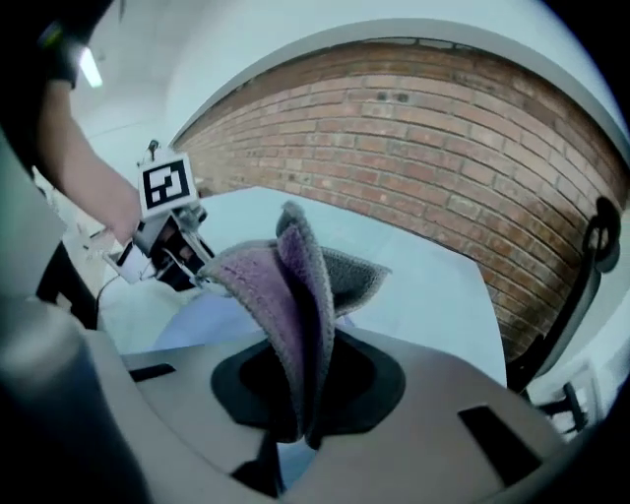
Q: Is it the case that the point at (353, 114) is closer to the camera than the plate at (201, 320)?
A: no
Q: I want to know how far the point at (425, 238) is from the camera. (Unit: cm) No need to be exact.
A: about 46 cm
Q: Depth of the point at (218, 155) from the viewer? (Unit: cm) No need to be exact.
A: about 108 cm
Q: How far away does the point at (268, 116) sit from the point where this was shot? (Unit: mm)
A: about 631 mm
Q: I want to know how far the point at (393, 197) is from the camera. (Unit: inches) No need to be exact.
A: about 19 in
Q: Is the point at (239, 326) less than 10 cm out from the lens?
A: no
